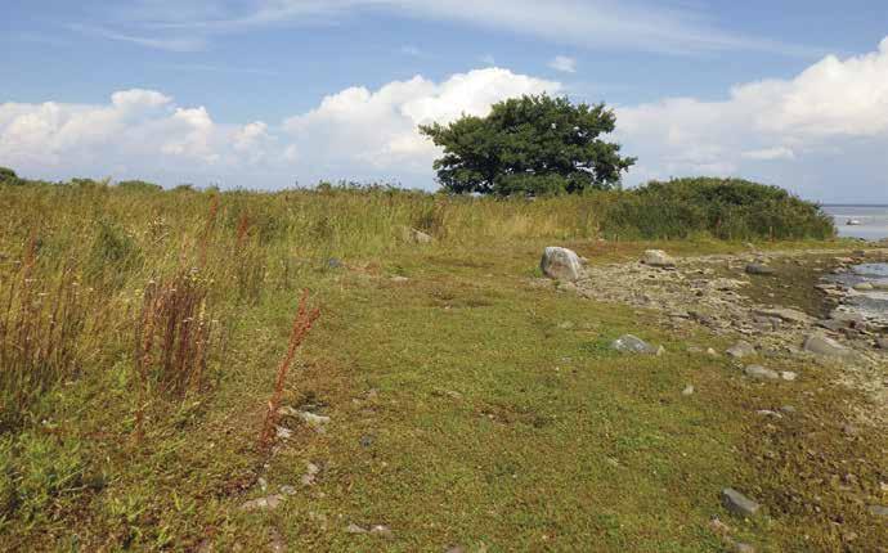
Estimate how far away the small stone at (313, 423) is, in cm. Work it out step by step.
Edge pixels: (299, 415), (329, 422)
Real size: about 22.0 cm
Size in the image = sqrt((329 - 299)^2 + (422 - 415)^2) = 31 px
Focal length: about 610 px
Depth = focal length * real size / size in the image = 610 * 22.0 / 31 = 432.9 cm
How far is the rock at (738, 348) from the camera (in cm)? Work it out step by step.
Edge pixels: (726, 353), (752, 345)
Real size: about 28.8 cm
Size in the image = sqrt((752 - 726)^2 + (353 - 345)^2) = 27 px
Depth = focal length * real size / size in the image = 610 * 28.8 / 27 = 650.7 cm
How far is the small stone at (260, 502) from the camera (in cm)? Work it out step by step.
Edge pixels: (243, 503), (282, 501)
Real size: about 21.3 cm
Size in the image = sqrt((282 - 243)^2 + (503 - 501)^2) = 39 px
Depth = focal length * real size / size in the image = 610 * 21.3 / 39 = 333.2 cm
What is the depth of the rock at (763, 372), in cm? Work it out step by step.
Edge pixels: (744, 368), (779, 376)
Real size: about 33.7 cm
Size in the image = sqrt((779 - 744)^2 + (376 - 368)^2) = 36 px
Depth = focal length * real size / size in the image = 610 * 33.7 / 36 = 571.0 cm
